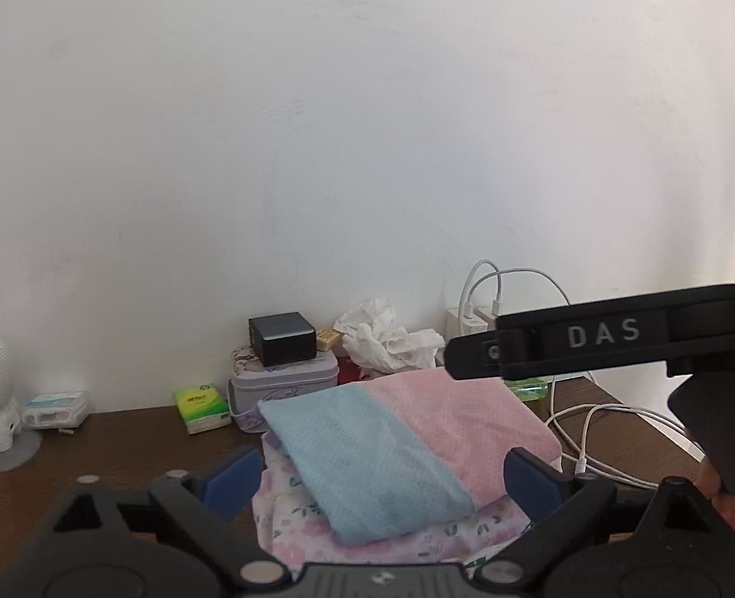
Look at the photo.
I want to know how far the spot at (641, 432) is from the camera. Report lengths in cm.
38.6
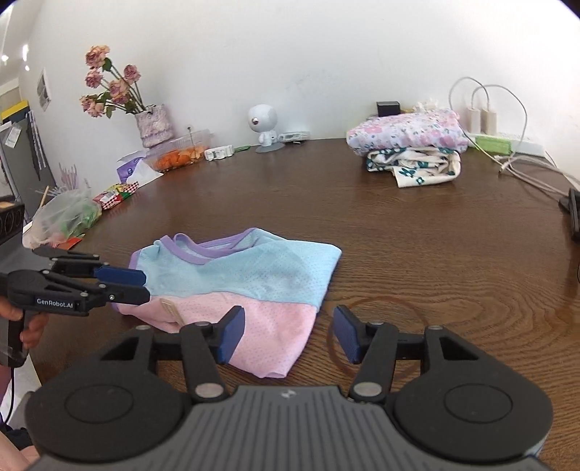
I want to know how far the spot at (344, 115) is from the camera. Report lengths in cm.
65.9
